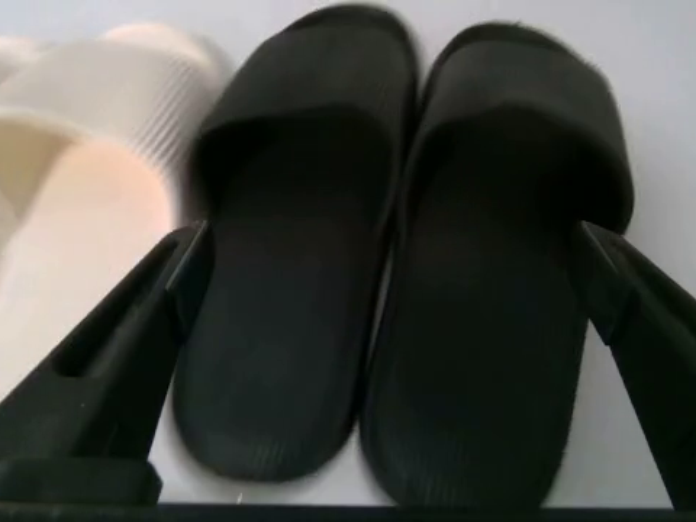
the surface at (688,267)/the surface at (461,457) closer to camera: surface at (461,457)
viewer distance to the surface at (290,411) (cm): 20.3
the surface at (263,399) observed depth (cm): 20.5
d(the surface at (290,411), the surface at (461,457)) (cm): 7.3
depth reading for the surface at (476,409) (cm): 19.0
